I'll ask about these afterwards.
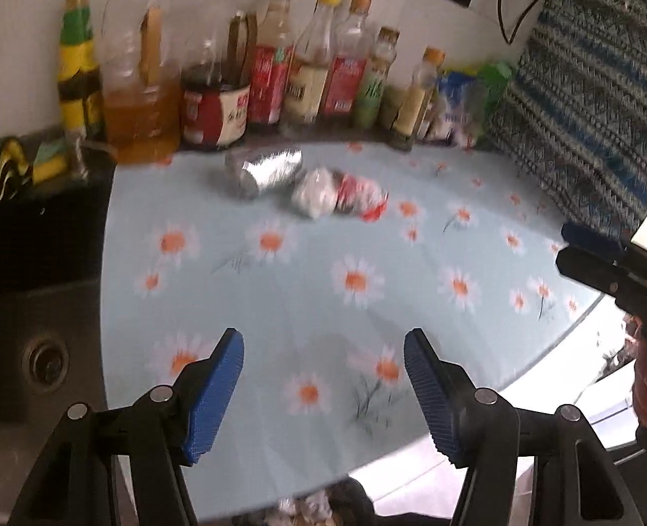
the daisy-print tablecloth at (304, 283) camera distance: 11.9 inches
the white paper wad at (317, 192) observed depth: 13.4 inches
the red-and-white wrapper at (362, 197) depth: 14.0 inches
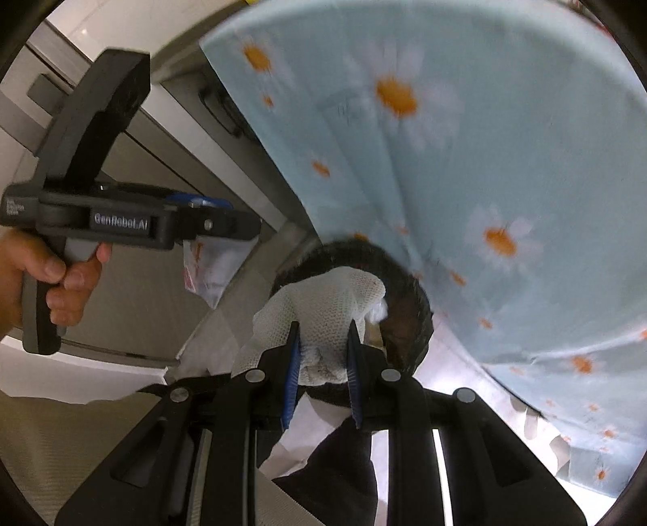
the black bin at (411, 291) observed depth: 13.7 inches
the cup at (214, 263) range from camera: 6.3 inches
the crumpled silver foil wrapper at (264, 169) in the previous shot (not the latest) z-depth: 13.1 inches
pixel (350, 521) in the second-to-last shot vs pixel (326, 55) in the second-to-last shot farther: pixel (350, 521) in the second-to-last shot
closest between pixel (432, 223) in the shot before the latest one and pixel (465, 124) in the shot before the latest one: pixel (432, 223) in the shot before the latest one
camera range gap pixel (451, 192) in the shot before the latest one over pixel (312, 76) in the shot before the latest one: 3.6 inches
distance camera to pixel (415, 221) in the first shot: 15.9 inches
